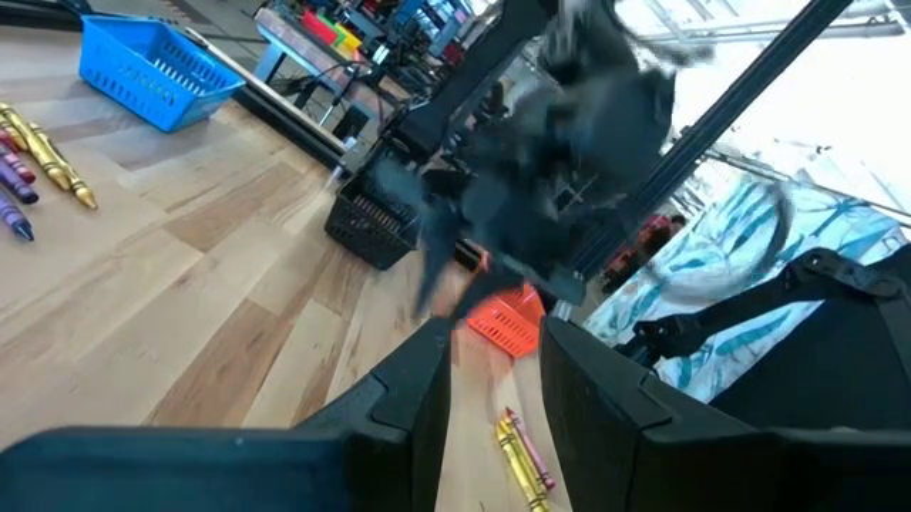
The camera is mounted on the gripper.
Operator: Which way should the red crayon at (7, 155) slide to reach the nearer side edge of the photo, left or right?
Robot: left
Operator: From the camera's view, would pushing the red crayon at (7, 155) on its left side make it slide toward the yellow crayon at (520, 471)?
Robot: yes
